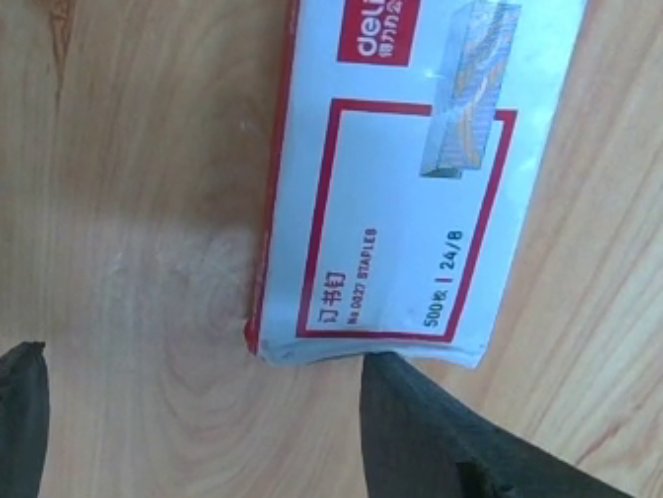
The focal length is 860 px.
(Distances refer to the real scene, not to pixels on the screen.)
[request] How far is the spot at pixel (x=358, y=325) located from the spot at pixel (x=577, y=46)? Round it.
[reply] 5 cm
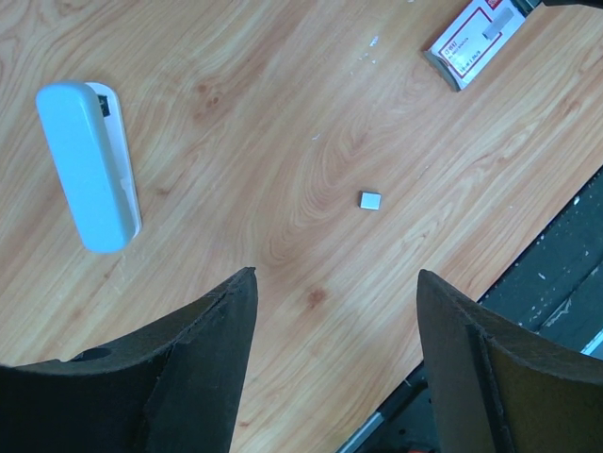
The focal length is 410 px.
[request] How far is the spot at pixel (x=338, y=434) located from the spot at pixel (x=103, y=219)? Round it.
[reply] 27 cm
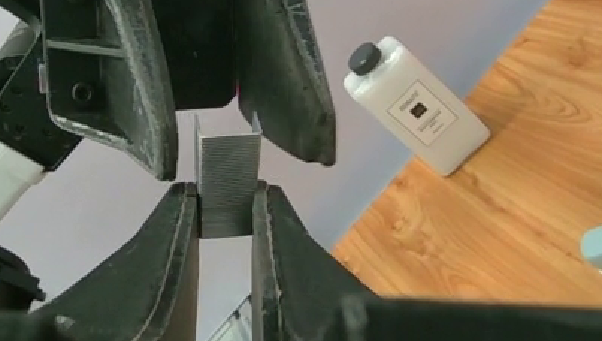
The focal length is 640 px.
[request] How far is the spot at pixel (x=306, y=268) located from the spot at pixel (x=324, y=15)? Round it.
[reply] 72 cm
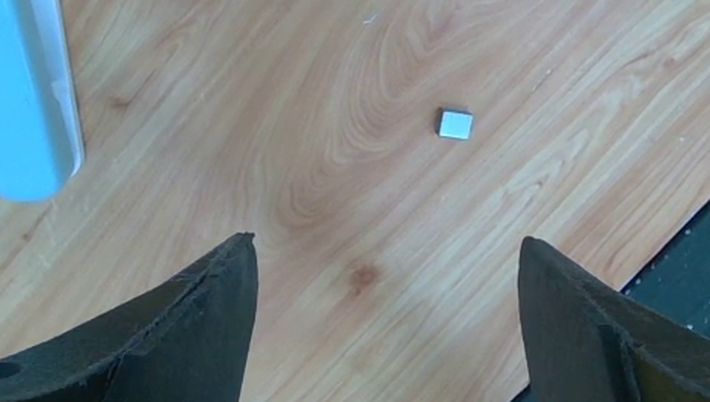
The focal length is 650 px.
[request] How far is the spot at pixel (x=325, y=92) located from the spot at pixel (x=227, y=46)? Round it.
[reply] 5 cm
